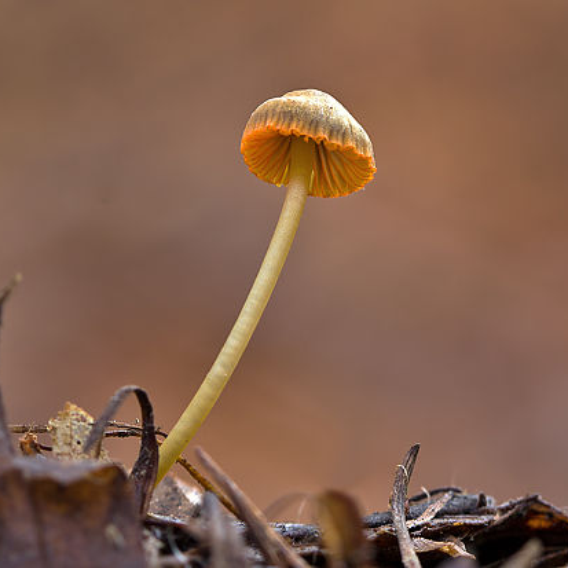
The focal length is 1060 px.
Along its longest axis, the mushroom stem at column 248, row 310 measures 44 millimetres.
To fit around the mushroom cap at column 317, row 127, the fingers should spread 17 millimetres.
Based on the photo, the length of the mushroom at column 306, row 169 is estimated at 53 millimetres.
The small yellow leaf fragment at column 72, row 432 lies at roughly 111 millimetres from the camera.
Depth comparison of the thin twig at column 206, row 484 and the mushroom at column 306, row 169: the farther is the mushroom.
